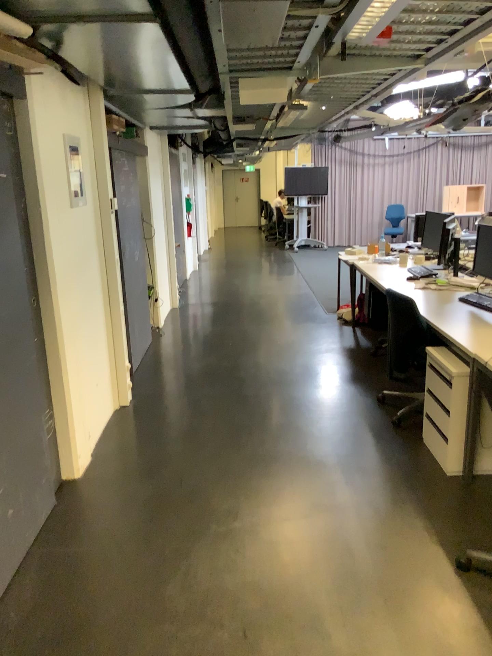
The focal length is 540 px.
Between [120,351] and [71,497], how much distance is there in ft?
5.05

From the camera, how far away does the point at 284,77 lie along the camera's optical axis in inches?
104

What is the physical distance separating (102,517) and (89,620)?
669mm

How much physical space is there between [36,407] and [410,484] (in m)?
1.97

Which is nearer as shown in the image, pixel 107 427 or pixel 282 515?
pixel 282 515

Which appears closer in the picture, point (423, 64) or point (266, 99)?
point (423, 64)

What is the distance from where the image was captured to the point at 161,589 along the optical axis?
2221 millimetres

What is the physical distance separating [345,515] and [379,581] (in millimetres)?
462

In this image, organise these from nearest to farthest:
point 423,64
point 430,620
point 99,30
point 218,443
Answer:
point 430,620 → point 423,64 → point 99,30 → point 218,443

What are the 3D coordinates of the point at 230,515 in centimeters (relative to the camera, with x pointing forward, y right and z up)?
(270, -7, -97)

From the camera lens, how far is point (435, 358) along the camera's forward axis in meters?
3.01

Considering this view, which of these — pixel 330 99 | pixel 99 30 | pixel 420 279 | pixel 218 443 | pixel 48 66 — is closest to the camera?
pixel 48 66

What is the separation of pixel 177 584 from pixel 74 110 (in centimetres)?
264

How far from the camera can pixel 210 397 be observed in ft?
13.9

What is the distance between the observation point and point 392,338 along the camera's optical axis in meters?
3.68

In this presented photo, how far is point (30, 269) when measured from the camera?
253 centimetres

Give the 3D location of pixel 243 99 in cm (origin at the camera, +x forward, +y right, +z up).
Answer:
(288, -1, 117)

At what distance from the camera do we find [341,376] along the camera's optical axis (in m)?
4.54

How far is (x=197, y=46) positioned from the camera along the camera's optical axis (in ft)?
7.99

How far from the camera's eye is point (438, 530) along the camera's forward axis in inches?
99.8

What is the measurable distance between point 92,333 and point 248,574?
188 cm

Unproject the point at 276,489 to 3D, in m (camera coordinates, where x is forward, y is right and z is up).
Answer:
(2.92, 0.17, -0.90)

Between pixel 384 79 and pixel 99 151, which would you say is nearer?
pixel 384 79
